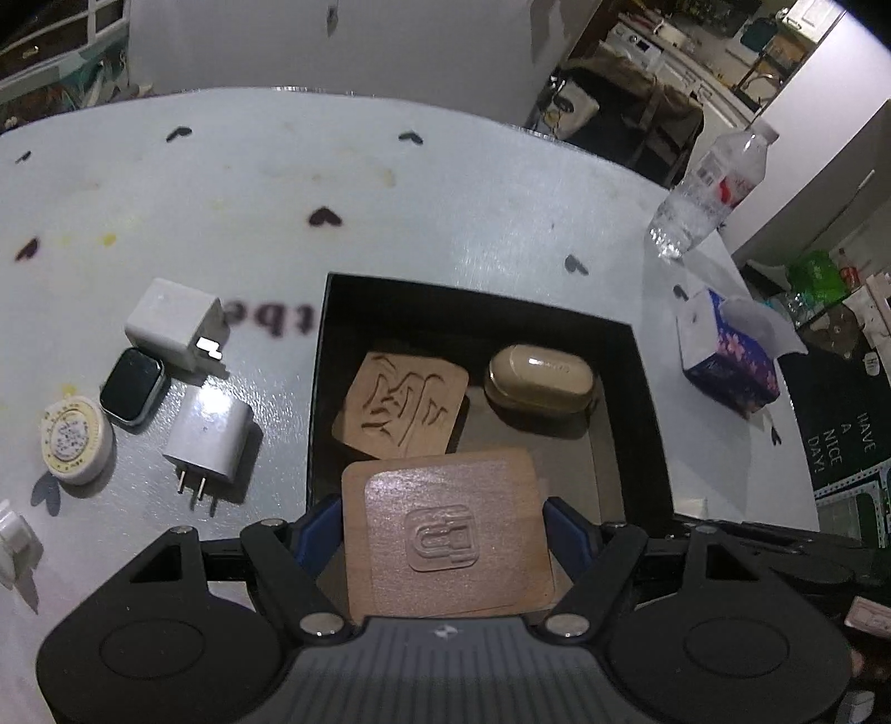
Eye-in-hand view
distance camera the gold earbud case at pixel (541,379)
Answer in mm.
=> Roughly 247 mm.
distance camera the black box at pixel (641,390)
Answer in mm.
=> Roughly 241 mm.
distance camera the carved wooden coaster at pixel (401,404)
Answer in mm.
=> Roughly 232 mm.
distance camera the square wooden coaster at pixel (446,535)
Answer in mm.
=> Roughly 129 mm.
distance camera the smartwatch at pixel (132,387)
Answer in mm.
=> Roughly 195 mm.
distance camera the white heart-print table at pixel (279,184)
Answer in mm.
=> Roughly 300 mm.
